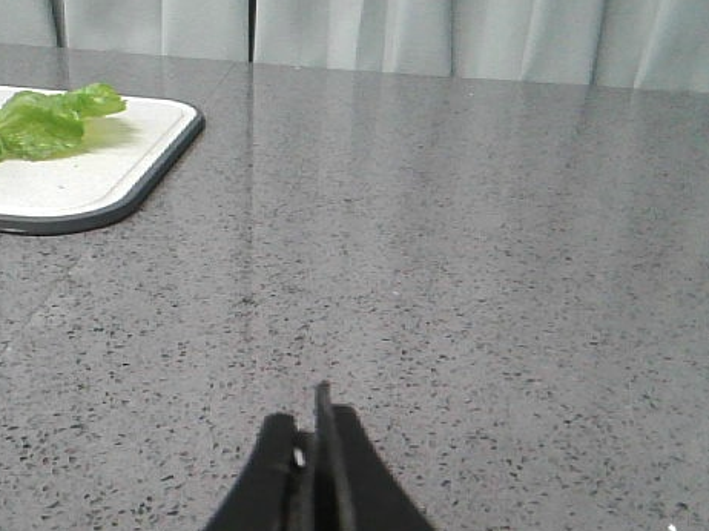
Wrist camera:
### What is the Euclidean distance between the spot at pixel column 237, row 366 and the cutting board near column 88, row 181, in m?
~0.189 m

### The spot at pixel column 631, row 461 — depth, in m?
~0.253 m

### I need to know which is nearer the camera, the cutting board near column 88, row 181 or the spot at pixel column 102, row 56.
The cutting board near column 88, row 181

### Work out how much farther the spot at pixel column 350, row 28 lies from the camera than the spot at pixel column 83, row 309 does. Report lengths in m.
~0.427 m

### From this vantage point, how far off is the spot at pixel column 237, row 366, in m?
~0.280 m

